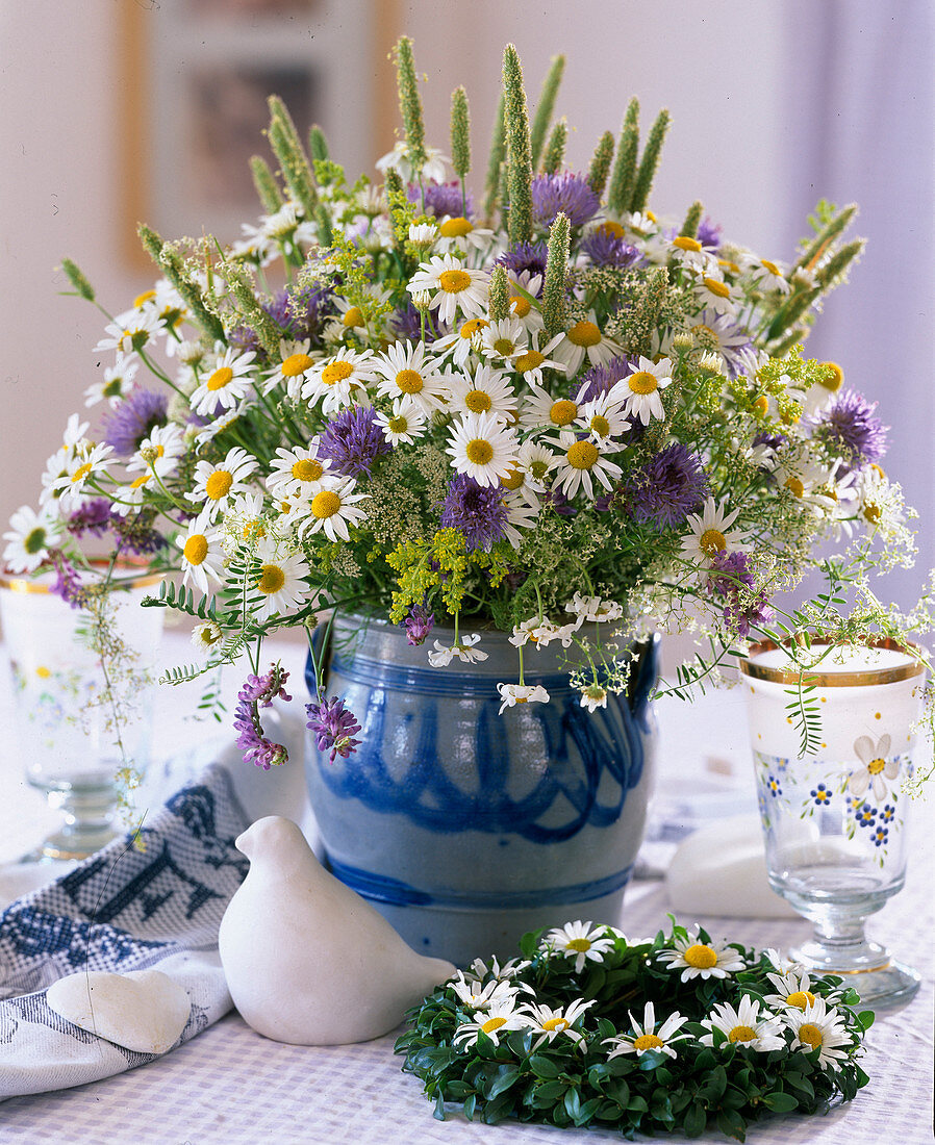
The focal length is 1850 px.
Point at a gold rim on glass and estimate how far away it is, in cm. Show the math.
Position in the image: (834, 676)
Edges: (740, 668), (924, 666)
Apparent size = sqrt((924 - 740)**2 + (668 - 666)**2) = 184 px
True size ~ 8.4 cm
Distance = focal length * true size / apparent size = 1850 * 8.4 / 184 = 84.5 cm
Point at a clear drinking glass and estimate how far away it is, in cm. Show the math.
Position in the image: (838, 800)
Edges: (831, 653), (862, 999)
Apparent size = sqrt((862 - 831)**2 + (999 - 653)**2) = 347 px
True size ~ 16.3 cm
Distance = focal length * true size / apparent size = 1850 * 16.3 / 347 = 86.9 cm
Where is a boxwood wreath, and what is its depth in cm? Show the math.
Position in the image: (637, 1037)
Edges: (403, 1037), (861, 1037)
Apparent size = 861 - 403 = 458 px
True size ~ 19.0 cm
Distance = focal length * true size / apparent size = 1850 * 19.0 / 458 = 76.7 cm
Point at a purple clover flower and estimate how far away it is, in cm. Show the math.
Position in the image: (252, 721)
Edges: (257, 766), (271, 664)
Apparent size = sqrt((271 - 257)**2 + (766 - 664)**2) = 103 px
True size ~ 4.4 cm
Distance = focal length * true size / apparent size = 1850 * 4.4 / 103 = 79.0 cm
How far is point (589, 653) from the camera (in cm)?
84.8
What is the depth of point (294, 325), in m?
0.88
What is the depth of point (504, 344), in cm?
80.5
